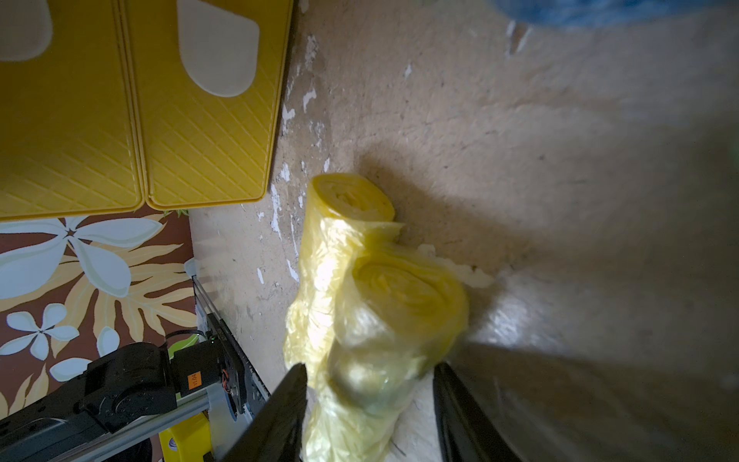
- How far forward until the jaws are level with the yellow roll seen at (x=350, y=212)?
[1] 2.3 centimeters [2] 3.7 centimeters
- [1] 2.3 centimeters
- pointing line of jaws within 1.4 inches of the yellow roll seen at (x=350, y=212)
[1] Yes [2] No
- [2] No
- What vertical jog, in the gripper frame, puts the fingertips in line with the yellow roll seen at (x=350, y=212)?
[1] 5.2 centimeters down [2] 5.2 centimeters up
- [2] 5.2 centimeters up
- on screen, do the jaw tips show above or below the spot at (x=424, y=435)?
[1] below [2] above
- [2] above
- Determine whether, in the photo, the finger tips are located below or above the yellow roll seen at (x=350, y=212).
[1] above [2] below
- [2] below
